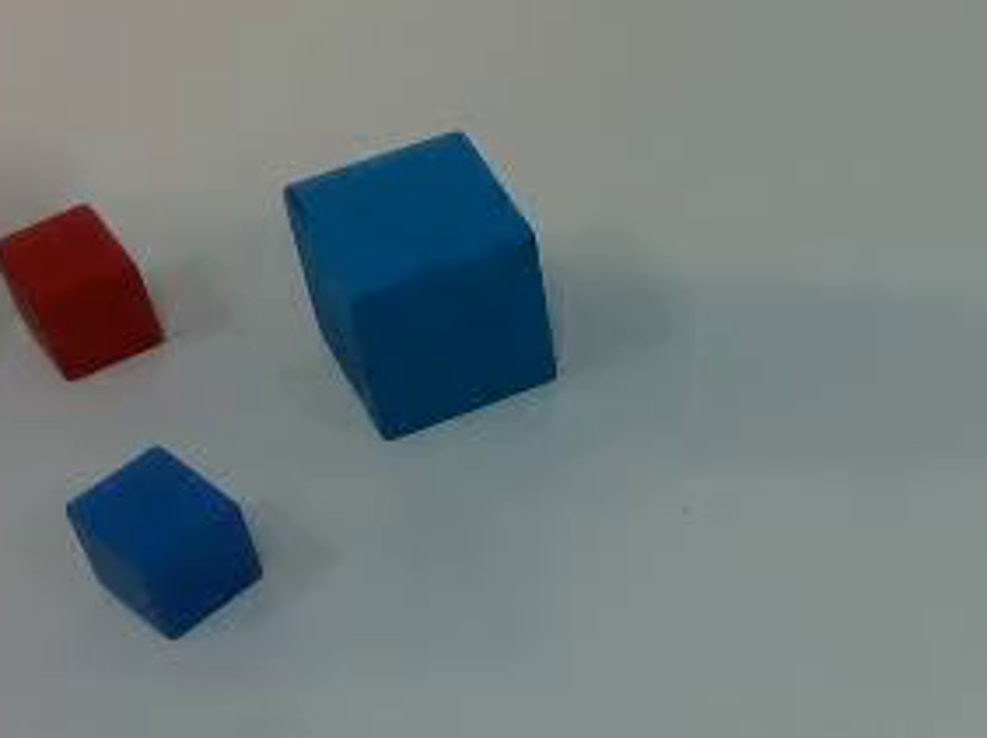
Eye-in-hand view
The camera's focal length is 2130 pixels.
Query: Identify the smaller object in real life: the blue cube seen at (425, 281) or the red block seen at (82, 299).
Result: red block
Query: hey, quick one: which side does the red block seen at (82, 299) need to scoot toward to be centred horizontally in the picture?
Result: right
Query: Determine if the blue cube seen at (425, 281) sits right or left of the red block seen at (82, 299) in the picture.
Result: right
